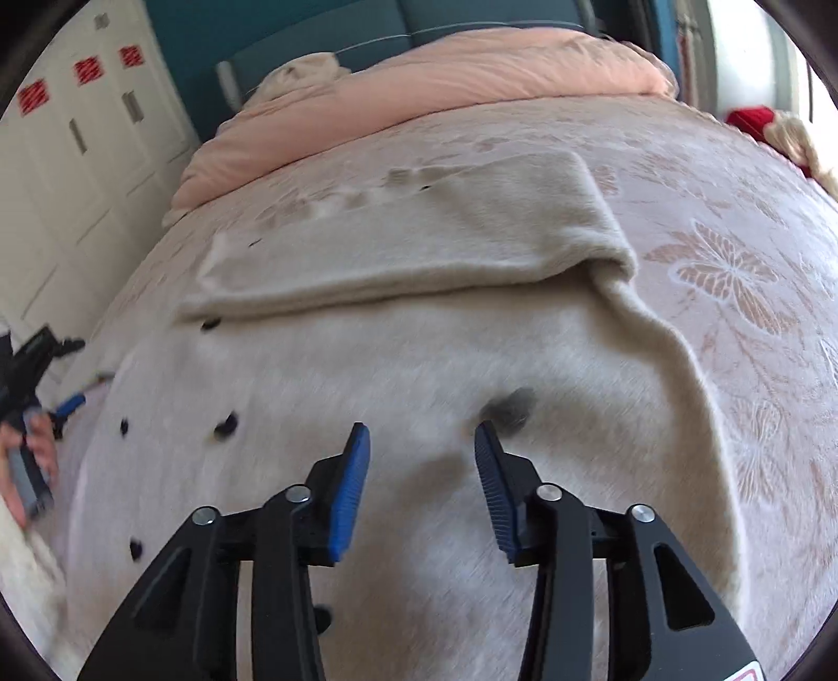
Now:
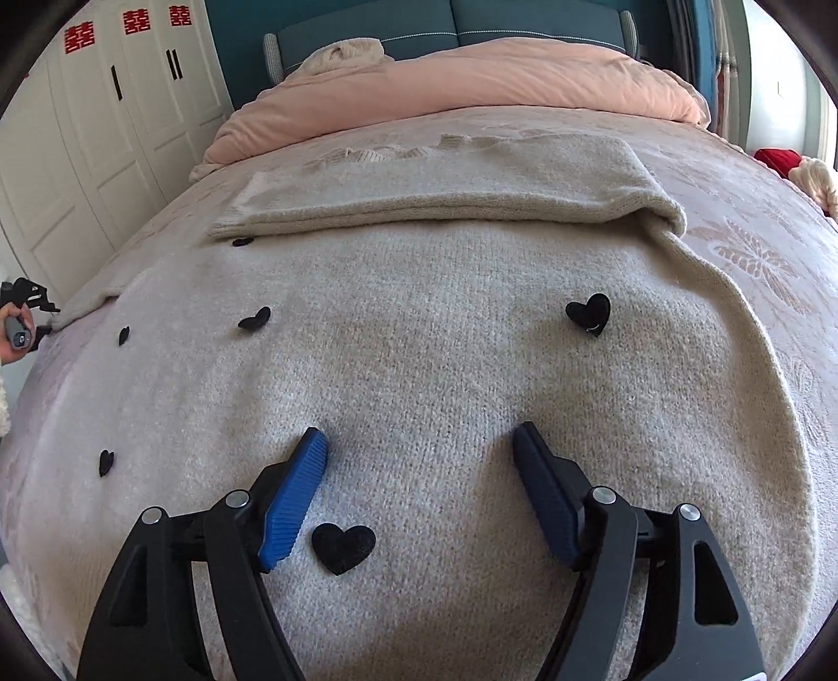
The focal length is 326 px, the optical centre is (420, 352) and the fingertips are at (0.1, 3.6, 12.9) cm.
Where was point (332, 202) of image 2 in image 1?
[280, 283]
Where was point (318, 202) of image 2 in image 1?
[269, 281]
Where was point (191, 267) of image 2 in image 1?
[170, 356]
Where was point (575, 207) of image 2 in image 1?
[509, 271]
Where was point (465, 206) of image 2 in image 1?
[398, 285]
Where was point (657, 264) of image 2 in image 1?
[600, 325]
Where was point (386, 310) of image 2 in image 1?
[328, 417]
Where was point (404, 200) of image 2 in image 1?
[342, 281]
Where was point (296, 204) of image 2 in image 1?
[251, 281]
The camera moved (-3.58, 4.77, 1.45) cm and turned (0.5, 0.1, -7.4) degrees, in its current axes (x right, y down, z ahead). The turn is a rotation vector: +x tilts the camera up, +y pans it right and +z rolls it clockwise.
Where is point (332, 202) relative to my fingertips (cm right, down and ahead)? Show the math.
In image 1: (280, 283)
Lens distortion: too large to triangulate
Depth by eye ≈ 23.7 cm
Right of the camera ≈ -7.1 cm
Down from the camera ≈ -12.2 cm
From the fingertips = (right, down, depth) - fingertips = (-7.1, -12.2, 23.7) - (0.1, 3.6, 12.9) = (-7.2, -15.8, 10.8) cm
Between the fingers? no
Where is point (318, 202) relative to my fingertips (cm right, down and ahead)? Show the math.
In image 1: (269, 281)
Lens distortion: too large to triangulate
Depth by eye ≈ 24.8 cm
Right of the camera ≈ -8.8 cm
Down from the camera ≈ -12.9 cm
From the fingertips = (right, down, depth) - fingertips = (-8.8, -12.9, 24.8) - (0.1, 3.6, 12.9) = (-8.9, -16.5, 11.9) cm
Between the fingers? no
